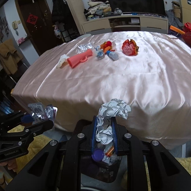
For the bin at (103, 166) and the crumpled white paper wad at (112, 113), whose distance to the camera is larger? The bin is more distant.
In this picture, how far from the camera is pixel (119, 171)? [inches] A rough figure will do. Depth: 8 in.
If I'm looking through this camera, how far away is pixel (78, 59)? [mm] I'd say 286 mm.
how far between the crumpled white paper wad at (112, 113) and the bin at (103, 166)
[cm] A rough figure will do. ~43 cm
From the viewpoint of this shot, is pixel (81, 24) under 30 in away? Nope.
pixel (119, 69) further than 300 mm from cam Nope.
